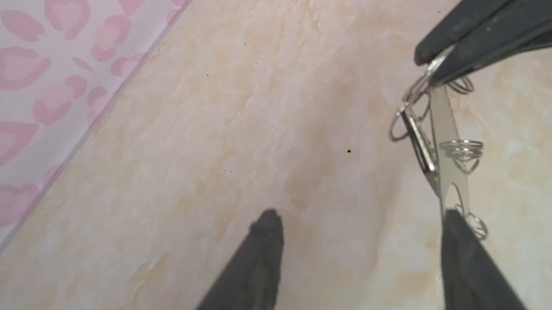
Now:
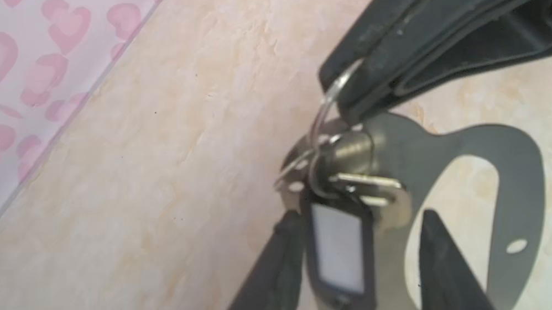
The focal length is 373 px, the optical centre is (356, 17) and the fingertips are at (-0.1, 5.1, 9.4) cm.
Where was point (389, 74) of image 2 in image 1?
[474, 59]
